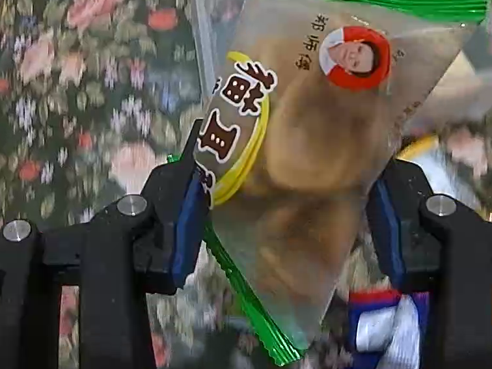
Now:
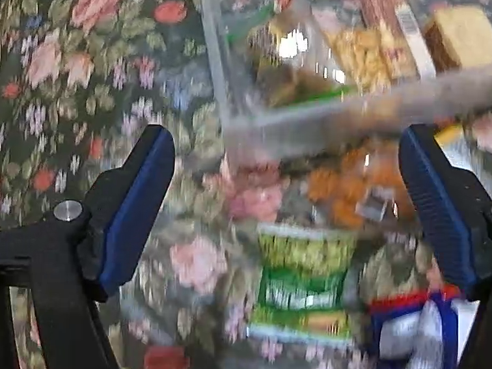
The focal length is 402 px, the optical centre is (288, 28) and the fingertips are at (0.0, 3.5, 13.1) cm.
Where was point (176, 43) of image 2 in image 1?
[166, 48]
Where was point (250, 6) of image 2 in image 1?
[239, 18]
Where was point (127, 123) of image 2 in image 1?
[117, 120]
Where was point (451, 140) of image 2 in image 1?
[426, 150]
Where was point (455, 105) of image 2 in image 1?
[429, 118]
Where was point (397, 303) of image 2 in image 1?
[372, 298]
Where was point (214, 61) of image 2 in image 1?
[202, 66]
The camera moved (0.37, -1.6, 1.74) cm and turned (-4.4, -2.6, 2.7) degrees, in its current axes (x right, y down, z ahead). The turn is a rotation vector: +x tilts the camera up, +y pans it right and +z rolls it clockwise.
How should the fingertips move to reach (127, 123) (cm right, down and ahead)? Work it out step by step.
Same point in image 1: (117, 120)
Lens distortion: noticeable, but triangulation still works here
With the camera's turn undone = (117, 120) rotated by (4.4, 2.6, -2.7) degrees = (144, 94)
Disparity in y = 94 - 123 = -29 px
Pixels from centre = 94 - 28 = 66 px
Depth = (focal length × move down - pixels from centre × move ahead) / disparity = (402 × (-1.6) - 66 × 1.74) / (-29) = (-643.2 - 114.84) / (-29) = -758.04 / (-29) = 26.1 cm
Right of the camera ≈ -11.3 cm
Down from the camera ≈ 6.8 cm
Offset = (right, down, depth) - fingertips = (-11.3, 6.8, 26.1) - (0.0, 3.5, 13.1) = (-11.3, 3.3, 13.0) cm
Would the fingertips close on that exact spot? no
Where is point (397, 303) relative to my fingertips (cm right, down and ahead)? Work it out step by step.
Same point in image 1: (372, 298)
Lens distortion: too large to triangulate
Depth by eye ≈ 17.5 cm
Right of the camera ≈ 5.9 cm
Down from the camera ≈ 15.0 cm
Offset = (right, down, depth) - fingertips = (5.9, 15.0, 17.5) - (0.0, 3.5, 13.1) = (5.9, 11.5, 4.4) cm
Would the fingertips close on that exact spot? no
